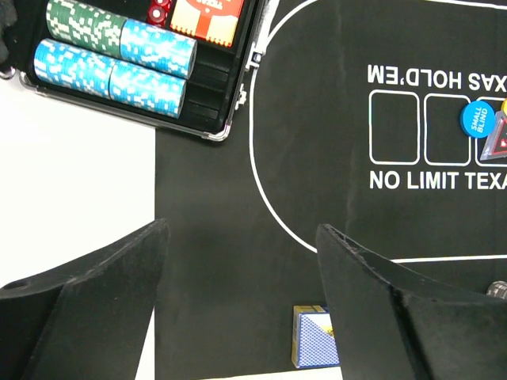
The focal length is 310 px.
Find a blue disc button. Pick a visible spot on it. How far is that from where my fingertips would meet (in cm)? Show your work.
Where the fingertips would meet: at (241, 229), depth: about 14.9 cm
Blue disc button: at (478, 115), depth: about 41.2 cm
Forward = object depth - fingertip depth = 41.2 - 14.9 = 26.3 cm
Right of the fingertips: about 30.8 cm
Down from the fingertips: about -12.2 cm
Distance = sqrt(forward^2 + right^2 + down^2) = sqrt(26.3^2 + 30.8^2 + (-12.2)^2) = 42.3 cm
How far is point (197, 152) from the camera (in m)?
0.35
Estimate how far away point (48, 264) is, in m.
0.33
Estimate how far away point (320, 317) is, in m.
0.36
